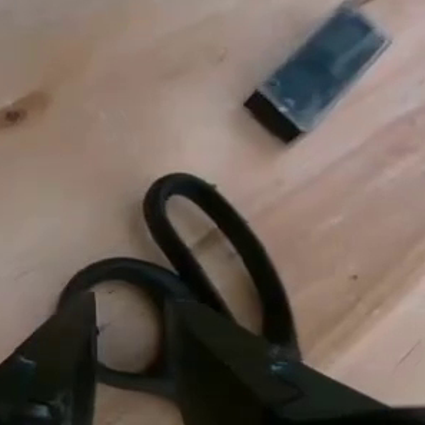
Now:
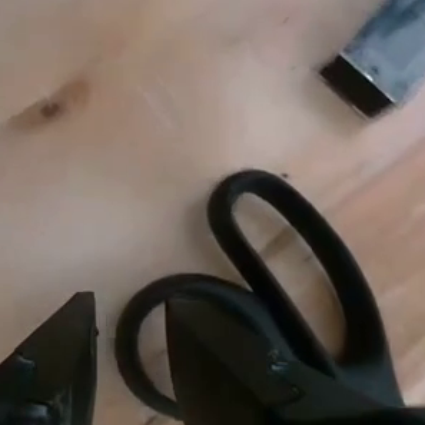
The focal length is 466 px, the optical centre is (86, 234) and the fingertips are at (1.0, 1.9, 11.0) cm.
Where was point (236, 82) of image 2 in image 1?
[175, 107]
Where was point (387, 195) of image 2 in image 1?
[300, 208]
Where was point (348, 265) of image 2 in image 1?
[266, 264]
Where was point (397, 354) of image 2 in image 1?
[305, 344]
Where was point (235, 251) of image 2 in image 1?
[165, 241]
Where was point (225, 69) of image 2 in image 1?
[165, 96]
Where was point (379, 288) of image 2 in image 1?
[293, 289]
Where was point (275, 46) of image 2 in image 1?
[208, 80]
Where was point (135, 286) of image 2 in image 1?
[75, 267]
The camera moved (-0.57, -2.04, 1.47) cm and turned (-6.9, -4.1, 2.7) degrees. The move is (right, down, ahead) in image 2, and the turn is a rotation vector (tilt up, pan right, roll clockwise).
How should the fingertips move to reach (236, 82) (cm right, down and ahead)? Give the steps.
Match in image 1: (175, 107)
Lens distortion: small
With the camera's turn undone = (175, 107) rotated by (6.9, 4.1, -2.7) degrees = (207, 36)
Disparity in y = 36 - 82 = -46 px
Pixels from centre = 36 - 234 = -198 px
Depth = (focal length * move down - pixels from centre * move ahead) / disparity = (466 * (-2.04) - (-198) * 1.47) / (-46) = (-950.64 - (-291.06)) / (-46) = -659.58 / (-46) = 14.3 cm
Right of the camera = (x - centre x) * depth / focal length = (236 - 86) * 14.3 / 466 = 4.6 cm
Down from the camera = (y - centre y) * depth / focal length = (82 - 234) * 14.3 / 466 = -4.7 cm
Offset = (right, down, depth) - fingertips = (4.6, -4.7, 14.3) - (1.0, 1.9, 11.0) = (3.6, -6.6, 3.3) cm
Between the fingers? no
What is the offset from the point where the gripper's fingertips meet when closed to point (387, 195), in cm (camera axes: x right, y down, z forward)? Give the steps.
Match in image 1: (300, 208)
Lens distortion: small
With the camera's turn undone = (300, 208) rotated by (6.9, 4.1, -2.7) degrees = (343, 138)
Disparity in y = 138 - 195 = -57 px
Pixels from centre = 138 - 234 = -96 px
Depth = (focal length * move down - pixels from centre * move ahead) / disparity = (466 * (-2.04) - (-96) * 1.47) / (-57) = (-950.64 - (-141.12)) / (-57) = -809.52 / (-57) = 14.2 cm
Right of the camera = (x - centre x) * depth / focal length = (387 - 86) * 14.2 / 466 = 9.2 cm
Down from the camera = (y - centre y) * depth / focal length = (195 - 234) * 14.2 / 466 = -1.2 cm
Offset = (right, down, depth) - fingertips = (9.2, -1.2, 14.2) - (1.0, 1.9, 11.0) = (8.2, -3.1, 3.2) cm
Between the fingers? no
